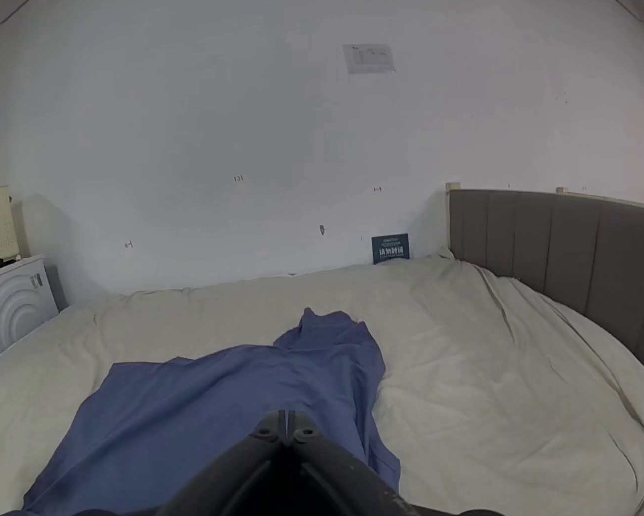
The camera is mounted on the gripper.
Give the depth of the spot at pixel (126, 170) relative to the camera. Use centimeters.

113.4 centimeters

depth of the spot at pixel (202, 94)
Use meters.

1.097 meters

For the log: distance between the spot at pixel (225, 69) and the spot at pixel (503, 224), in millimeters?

1286 millimeters

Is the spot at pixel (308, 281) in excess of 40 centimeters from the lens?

yep

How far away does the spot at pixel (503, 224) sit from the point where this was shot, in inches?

30.8 inches

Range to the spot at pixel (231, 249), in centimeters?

125.6 centimeters

